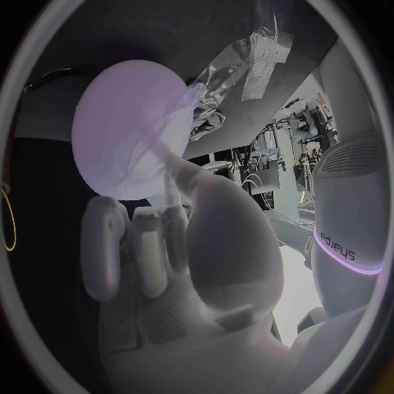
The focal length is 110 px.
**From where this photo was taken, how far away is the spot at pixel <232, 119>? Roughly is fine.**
Approximately 34 cm.

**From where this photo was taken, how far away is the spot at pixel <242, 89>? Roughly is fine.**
Approximately 20 cm.

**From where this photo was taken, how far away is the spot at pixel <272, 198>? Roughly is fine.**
Approximately 262 cm.

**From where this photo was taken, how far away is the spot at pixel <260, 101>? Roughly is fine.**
Approximately 25 cm.

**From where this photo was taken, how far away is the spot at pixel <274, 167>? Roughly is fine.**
Approximately 131 cm.

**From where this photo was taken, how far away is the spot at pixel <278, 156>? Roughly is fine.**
Approximately 121 cm.

